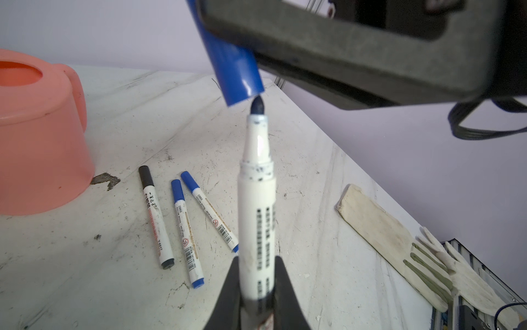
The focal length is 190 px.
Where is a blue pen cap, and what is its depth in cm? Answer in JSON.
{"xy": [176, 183], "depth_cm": 27.2}
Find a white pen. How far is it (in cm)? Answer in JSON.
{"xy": [257, 180], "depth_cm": 5.8}
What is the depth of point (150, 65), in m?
0.44
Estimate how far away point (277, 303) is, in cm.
6.0
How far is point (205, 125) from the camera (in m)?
0.40
